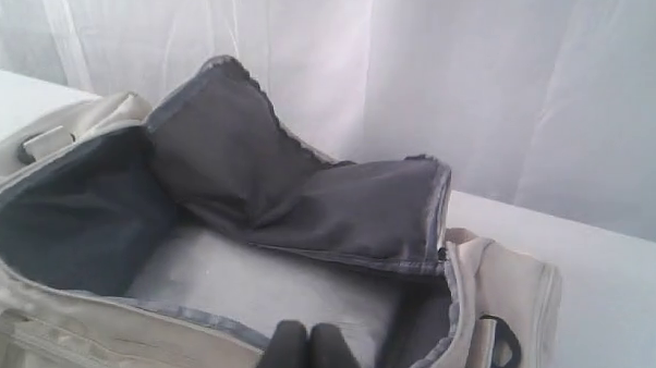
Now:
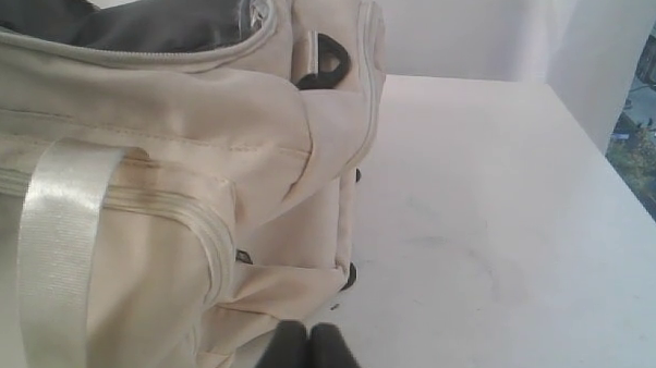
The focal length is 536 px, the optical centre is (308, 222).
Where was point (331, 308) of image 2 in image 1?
out of view
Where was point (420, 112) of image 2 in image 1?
[586, 282]
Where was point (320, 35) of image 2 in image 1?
[499, 321]
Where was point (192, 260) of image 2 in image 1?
out of view
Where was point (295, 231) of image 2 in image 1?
out of view
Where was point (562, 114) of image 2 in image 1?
out of view
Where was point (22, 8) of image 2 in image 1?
[251, 177]
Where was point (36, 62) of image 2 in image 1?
out of view
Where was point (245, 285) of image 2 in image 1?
out of view
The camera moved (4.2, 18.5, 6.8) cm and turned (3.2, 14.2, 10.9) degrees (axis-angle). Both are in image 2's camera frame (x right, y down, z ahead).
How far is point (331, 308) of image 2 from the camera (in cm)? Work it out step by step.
In image 1: out of view, so can't triangulate
Estimated depth ~ 35.4 cm
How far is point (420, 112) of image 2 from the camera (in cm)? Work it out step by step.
In image 1: (586, 282)
Lens distortion: small
Without the rotation = (586, 282) rotated by (-3.2, -14.2, -10.9) degrees = (444, 268)
Shift in y = 268 - 112 = 156 px
Pixels from centre = 268 - 222 = 46 px
Depth = (focal length * move down - pixels from centre * move ahead) / shift = (536 * 18.5 - 46 * 6.8) / 156 = (9916 - 312.8) / 156 = 9603.2 / 156 = 61.6 cm
